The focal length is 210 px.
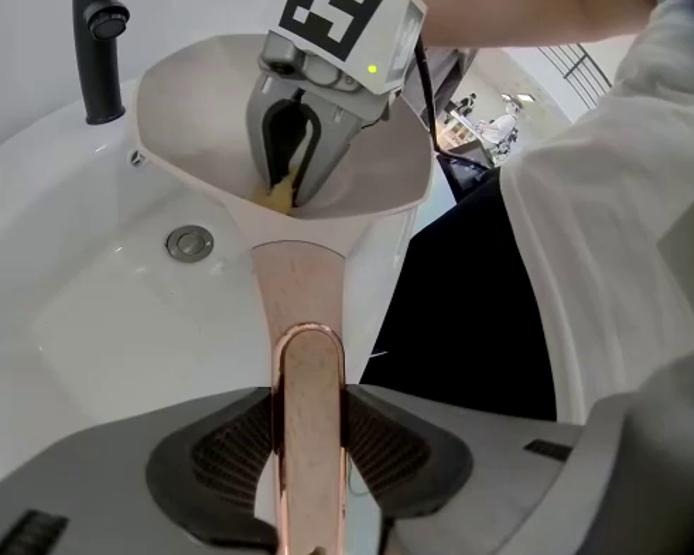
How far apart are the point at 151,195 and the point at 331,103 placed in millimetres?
231

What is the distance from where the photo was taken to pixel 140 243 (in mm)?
184

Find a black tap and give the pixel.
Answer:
(106, 17)

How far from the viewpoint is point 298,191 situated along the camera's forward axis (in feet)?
0.57

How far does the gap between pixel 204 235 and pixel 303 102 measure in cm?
20.9

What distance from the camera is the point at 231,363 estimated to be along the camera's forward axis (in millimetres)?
191

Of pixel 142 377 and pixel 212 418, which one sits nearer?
pixel 212 418

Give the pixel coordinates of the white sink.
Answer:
(51, 341)

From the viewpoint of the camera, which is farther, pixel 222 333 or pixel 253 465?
pixel 222 333

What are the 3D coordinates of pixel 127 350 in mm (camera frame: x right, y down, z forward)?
(-215, 76, 138)

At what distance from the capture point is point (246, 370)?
0.641 ft

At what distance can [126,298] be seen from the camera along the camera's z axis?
15.5cm

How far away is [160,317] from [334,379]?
0.684ft

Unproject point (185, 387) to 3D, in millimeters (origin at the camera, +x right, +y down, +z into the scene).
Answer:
(-154, 111, 157)

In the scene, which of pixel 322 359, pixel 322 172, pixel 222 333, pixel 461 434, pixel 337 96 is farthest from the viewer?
pixel 222 333

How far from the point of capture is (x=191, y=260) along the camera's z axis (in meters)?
0.22

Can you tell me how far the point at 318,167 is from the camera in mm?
161

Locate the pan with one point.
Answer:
[201, 100]

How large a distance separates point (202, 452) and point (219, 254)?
251mm

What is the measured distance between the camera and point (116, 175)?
4.91 inches
